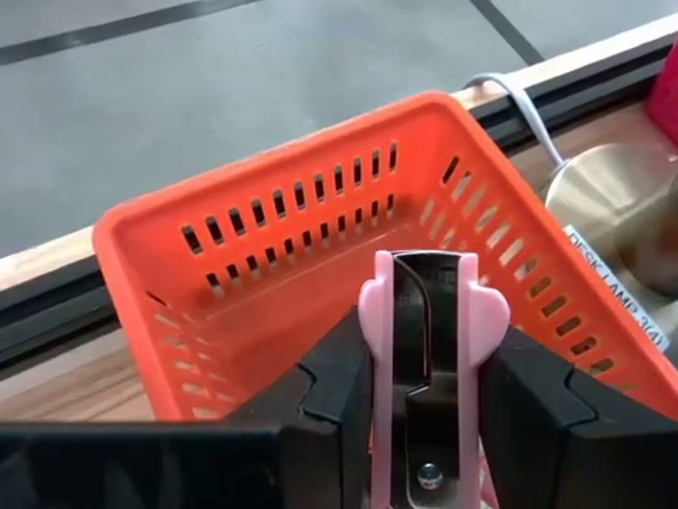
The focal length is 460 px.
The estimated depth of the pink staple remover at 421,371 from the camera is 0.079 m.
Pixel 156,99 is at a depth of 1.327 m.
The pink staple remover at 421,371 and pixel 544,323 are 0.077 m apart.
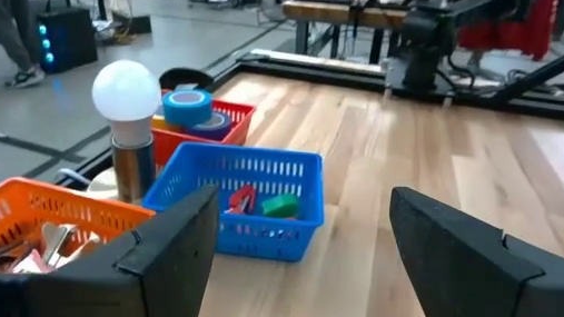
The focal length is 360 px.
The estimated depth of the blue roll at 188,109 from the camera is 0.427 m.
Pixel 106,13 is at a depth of 3.603 m.
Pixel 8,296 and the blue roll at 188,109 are 0.409 m apart.
